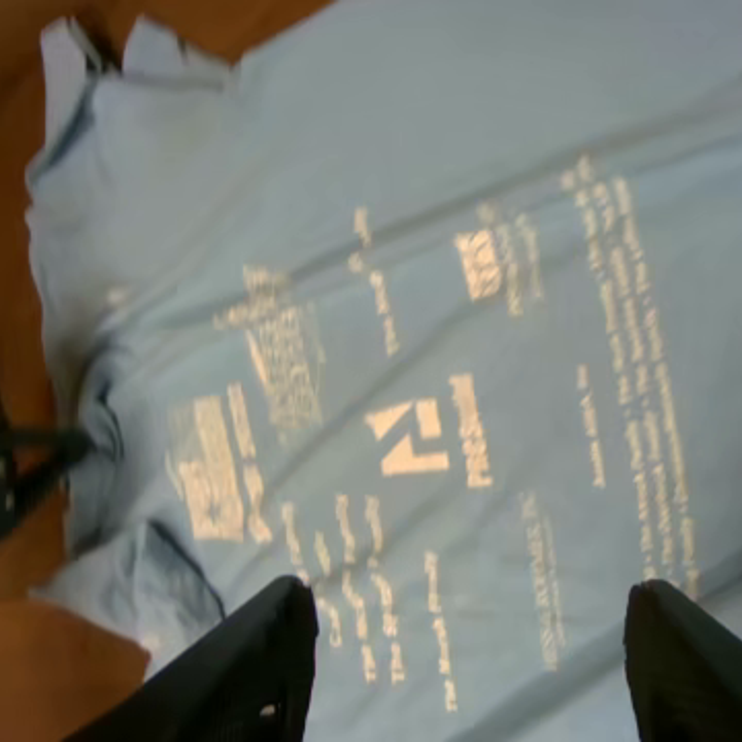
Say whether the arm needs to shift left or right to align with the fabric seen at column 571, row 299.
right
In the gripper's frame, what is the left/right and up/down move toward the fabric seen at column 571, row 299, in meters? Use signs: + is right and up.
0.046, -0.027
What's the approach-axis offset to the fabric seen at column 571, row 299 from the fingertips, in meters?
0.218
